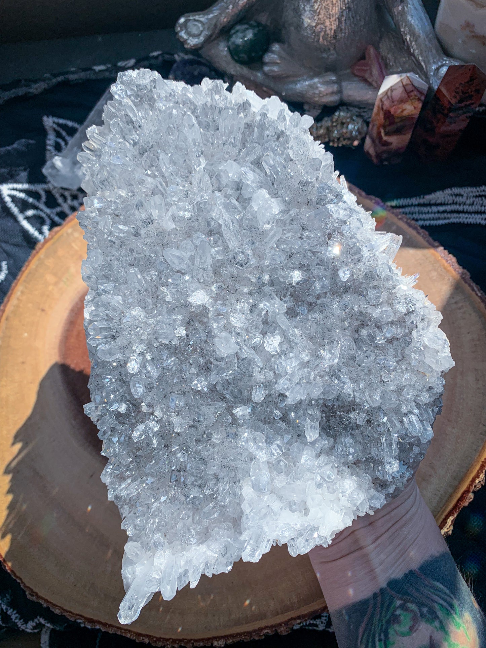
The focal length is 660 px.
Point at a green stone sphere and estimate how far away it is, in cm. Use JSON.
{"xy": [248, 42], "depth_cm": 56.6}
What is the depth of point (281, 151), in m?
0.30
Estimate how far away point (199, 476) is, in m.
0.28
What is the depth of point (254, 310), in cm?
28.5
